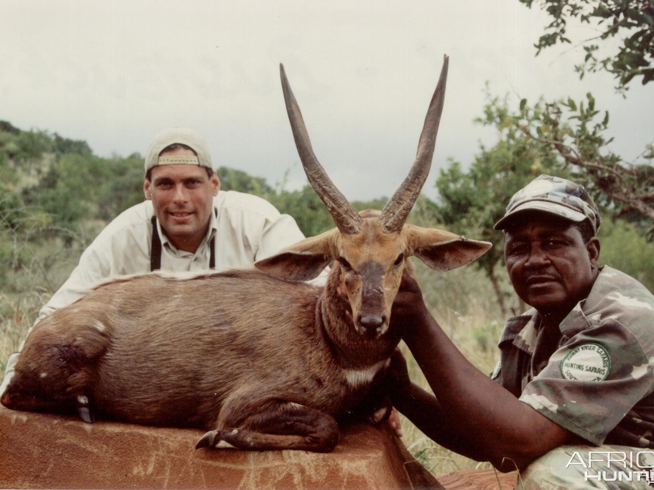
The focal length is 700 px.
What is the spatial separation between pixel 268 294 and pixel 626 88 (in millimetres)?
3533

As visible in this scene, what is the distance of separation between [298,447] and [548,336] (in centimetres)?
165

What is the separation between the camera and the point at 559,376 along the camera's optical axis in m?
3.49

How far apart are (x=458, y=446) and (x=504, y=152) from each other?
170 inches

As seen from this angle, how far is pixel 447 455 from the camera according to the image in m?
6.03

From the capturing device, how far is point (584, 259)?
12.5 ft

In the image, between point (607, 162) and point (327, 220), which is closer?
point (607, 162)

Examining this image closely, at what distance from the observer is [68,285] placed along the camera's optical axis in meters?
5.46

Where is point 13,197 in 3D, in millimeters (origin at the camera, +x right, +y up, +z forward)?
(-4989, 756, 11200)

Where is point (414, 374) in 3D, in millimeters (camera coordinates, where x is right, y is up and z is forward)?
(980, -1446, 7781)

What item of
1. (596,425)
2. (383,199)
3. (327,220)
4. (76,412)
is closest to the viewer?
(596,425)

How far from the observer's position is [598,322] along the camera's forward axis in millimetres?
3517

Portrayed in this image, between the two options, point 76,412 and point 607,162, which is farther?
point 607,162

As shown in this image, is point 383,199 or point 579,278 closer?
point 579,278

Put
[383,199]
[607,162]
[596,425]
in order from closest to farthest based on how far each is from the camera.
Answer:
[596,425] → [607,162] → [383,199]

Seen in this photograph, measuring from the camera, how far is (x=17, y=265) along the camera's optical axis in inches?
372

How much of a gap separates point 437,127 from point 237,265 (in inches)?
83.4

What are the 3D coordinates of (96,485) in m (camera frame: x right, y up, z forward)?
(-1.27, -1.33, 3.89)

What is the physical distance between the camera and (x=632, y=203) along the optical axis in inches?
238

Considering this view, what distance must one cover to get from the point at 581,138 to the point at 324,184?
135 inches

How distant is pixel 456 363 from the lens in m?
3.53

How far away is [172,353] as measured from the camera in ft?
13.5

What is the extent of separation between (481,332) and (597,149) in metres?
2.72
